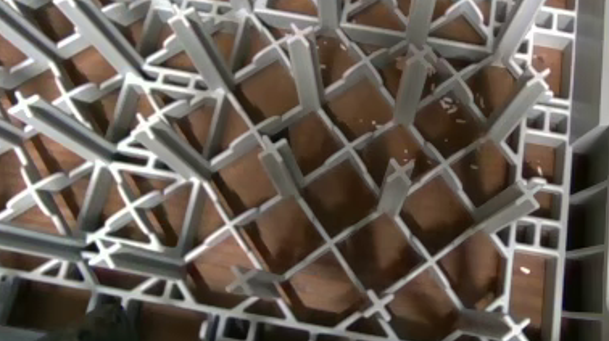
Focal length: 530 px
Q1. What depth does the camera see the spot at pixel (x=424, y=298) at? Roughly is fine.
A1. The camera sees the spot at pixel (x=424, y=298) at a depth of 28 cm.

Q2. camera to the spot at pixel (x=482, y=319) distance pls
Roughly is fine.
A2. The estimated depth of the spot at pixel (x=482, y=319) from the camera is 25 cm.

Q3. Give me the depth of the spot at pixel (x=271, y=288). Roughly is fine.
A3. In camera coordinates, the spot at pixel (x=271, y=288) has a depth of 28 cm.

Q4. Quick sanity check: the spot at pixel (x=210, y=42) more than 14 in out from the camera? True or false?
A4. False.

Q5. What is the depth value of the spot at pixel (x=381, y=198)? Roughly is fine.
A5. Seen from the camera, the spot at pixel (x=381, y=198) lies at a depth of 27 cm.

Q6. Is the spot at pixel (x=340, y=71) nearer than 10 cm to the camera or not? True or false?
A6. False.

